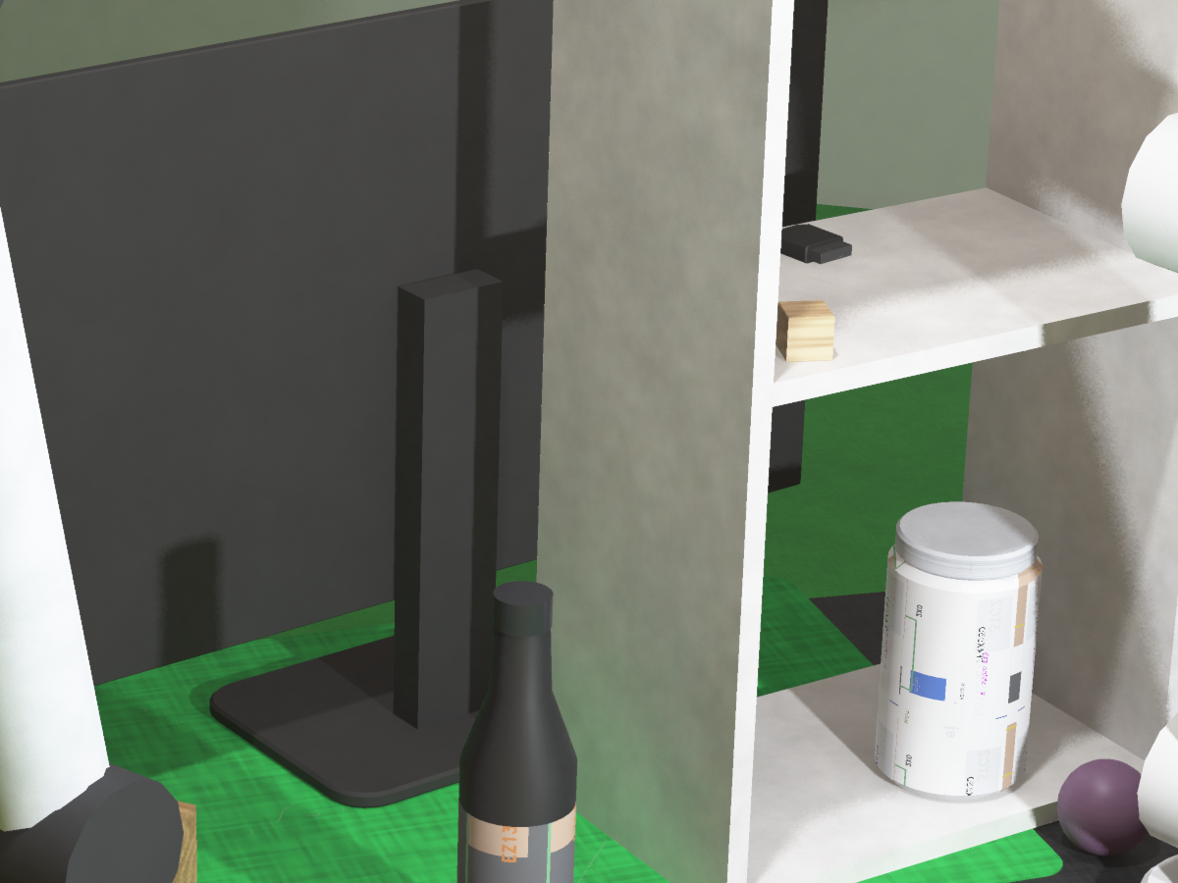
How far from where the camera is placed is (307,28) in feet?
6.877

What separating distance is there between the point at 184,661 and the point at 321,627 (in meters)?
1.800

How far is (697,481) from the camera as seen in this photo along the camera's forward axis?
2032 mm

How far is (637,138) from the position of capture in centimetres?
201.9

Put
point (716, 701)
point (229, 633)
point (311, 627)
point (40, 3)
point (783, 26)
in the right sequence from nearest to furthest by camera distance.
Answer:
point (783, 26) → point (716, 701) → point (229, 633) → point (311, 627) → point (40, 3)

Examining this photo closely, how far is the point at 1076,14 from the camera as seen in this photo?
7.162 ft

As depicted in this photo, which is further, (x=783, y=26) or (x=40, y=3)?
(x=40, y=3)

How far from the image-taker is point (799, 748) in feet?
7.409

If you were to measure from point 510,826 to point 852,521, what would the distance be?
100.68 inches

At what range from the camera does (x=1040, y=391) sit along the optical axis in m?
2.275

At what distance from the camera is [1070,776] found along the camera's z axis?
2170 millimetres

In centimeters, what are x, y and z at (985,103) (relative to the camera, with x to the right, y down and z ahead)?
(55.7, -47.5, 542.2)

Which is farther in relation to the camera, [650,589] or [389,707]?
[389,707]

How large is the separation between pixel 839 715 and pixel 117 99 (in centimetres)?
59.1

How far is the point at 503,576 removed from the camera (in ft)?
14.122

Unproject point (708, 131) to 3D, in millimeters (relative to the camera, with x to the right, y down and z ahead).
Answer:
(61, -157, 1962)

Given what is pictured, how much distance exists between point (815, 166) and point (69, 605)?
0.745m
